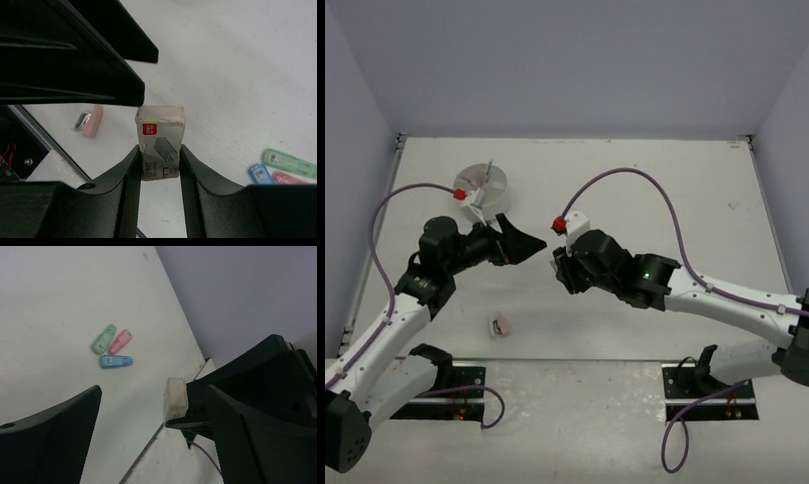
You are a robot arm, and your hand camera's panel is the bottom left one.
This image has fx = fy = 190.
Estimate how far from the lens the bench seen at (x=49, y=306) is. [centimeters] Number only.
33
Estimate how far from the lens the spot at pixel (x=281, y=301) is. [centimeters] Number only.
63
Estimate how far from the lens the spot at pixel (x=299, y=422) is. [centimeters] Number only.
14
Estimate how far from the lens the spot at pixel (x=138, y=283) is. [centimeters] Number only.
56
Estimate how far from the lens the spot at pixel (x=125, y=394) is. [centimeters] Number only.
42
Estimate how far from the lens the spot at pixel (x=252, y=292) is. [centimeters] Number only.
65
